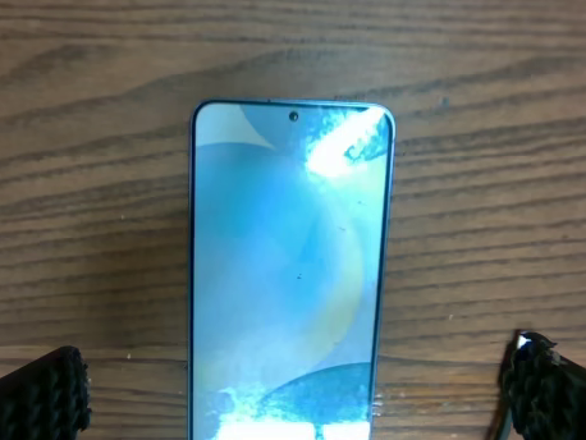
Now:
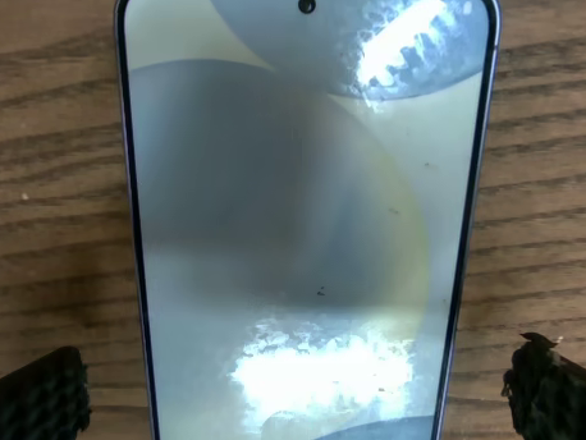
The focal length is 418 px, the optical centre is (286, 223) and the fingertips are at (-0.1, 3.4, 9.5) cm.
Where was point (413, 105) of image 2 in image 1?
[351, 170]
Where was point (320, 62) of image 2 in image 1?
[300, 145]
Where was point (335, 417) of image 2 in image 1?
[307, 363]
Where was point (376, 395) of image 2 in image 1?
[333, 348]
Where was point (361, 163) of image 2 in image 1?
[323, 200]
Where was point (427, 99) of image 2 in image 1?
[358, 166]
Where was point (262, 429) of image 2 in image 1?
[260, 371]
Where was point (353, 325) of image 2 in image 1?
[318, 299]
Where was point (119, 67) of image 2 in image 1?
[190, 144]
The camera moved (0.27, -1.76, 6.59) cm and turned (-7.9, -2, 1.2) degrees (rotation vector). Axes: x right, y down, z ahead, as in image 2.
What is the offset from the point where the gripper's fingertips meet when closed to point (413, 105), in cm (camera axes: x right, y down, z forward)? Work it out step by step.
In image 1: (351, 170)
Lens distortion: small
Corrected for the turn = (351, 170) rotated by (7.9, 2, -1.2) degrees = (366, 108)
Parallax in x = 366 - 413 = -47 px
Pixels from centre = 366 - 286 = 80 px
Depth = (focal length * move right - pixels from centre * move ahead) / parallax = (418 * 0.27 - 80 * 6.59) / (-47) = (112.86 - 527.2) / (-47) = -414.34 / (-47) = 8.8 cm
Right of the camera = (x - centre x) * depth / focal length = (413 - 286) * 8.8 / 418 = 2.7 cm
Down from the camera = (y - centre y) * depth / focal length = (105 - 223) * 8.8 / 418 = -2.5 cm
From the fingertips = (right, down, depth) - fingertips = (2.7, -2.5, 8.8) - (-0.1, 3.4, 9.5) = (2.8, -5.9, -0.7) cm
Would closing now pinch that exact spot? no
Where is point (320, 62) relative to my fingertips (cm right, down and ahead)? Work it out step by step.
In image 1: (300, 145)
Lens distortion: small, but the point shifts too little to triangulate reliably
Estimated depth: about 8.2 cm
Right of the camera = (x - centre x) * depth / focal length = (320 - 286) * 8.2 / 418 = 0.7 cm
Down from the camera = (y - centre y) * depth / focal length = (62 - 223) * 8.2 / 418 = -3.2 cm
From the fingertips = (right, down, depth) - fingertips = (0.7, -3.2, 8.2) - (-0.1, 3.4, 9.5) = (0.8, -6.6, -1.3) cm
Would closing now pinch that exact spot? no
